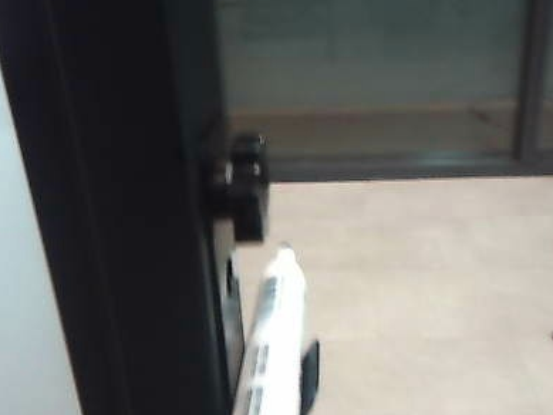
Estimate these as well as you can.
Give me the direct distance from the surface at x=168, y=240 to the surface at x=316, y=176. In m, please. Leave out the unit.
2.10
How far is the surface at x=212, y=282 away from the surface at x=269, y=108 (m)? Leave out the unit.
2.03
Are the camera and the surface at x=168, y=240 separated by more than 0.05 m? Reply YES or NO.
YES
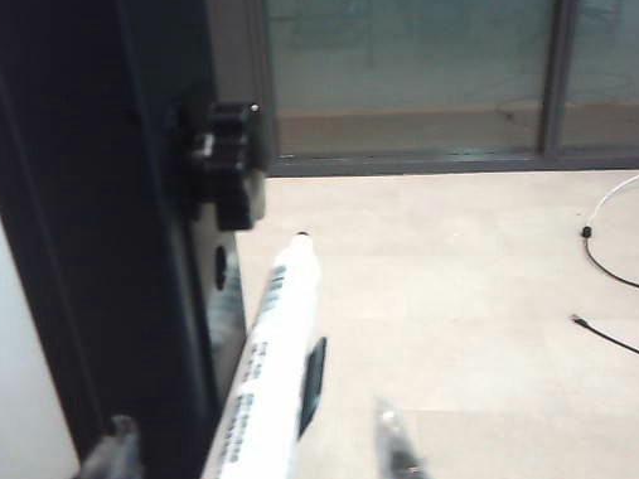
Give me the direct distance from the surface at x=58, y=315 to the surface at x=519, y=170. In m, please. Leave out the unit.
2.24
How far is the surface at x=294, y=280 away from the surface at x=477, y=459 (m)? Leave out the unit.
1.07
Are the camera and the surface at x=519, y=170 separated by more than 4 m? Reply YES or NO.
NO
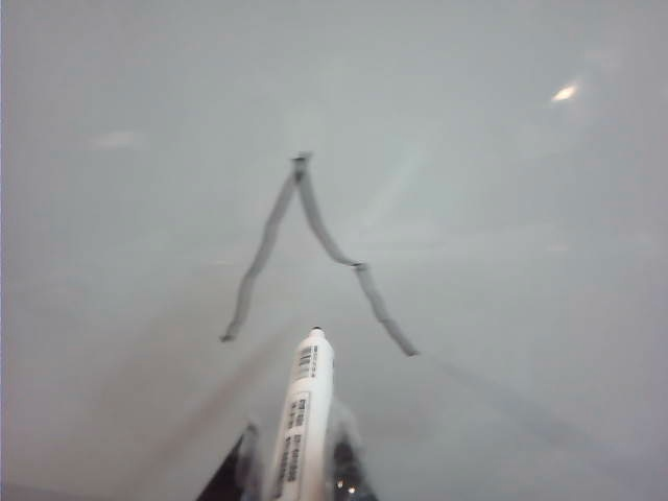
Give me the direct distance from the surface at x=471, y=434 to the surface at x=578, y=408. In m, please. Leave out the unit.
0.06
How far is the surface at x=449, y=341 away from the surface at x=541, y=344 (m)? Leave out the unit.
0.04
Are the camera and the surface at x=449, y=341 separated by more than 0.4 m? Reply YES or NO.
NO
